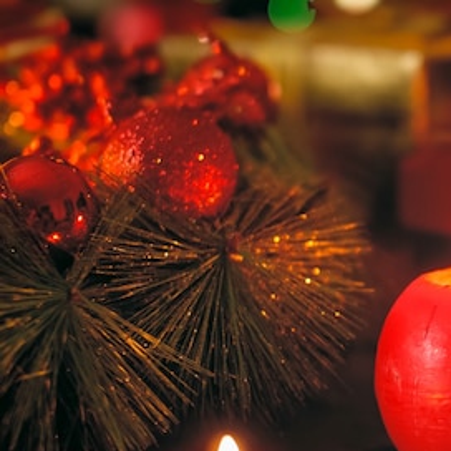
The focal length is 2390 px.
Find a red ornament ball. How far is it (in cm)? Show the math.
Location: (173, 160)
Opposite edges: (110, 138), (236, 183)
Apparent size = √((236 − 110)² + (183 − 138)²) = 134 px
Physical size ≈ 4.2 cm
Distance = focal length × physical size ÷ apparent size = 2390 × 4.2 ÷ 134 = 74.9 cm
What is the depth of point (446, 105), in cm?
98.3
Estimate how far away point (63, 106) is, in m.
0.844
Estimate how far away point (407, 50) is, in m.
0.976
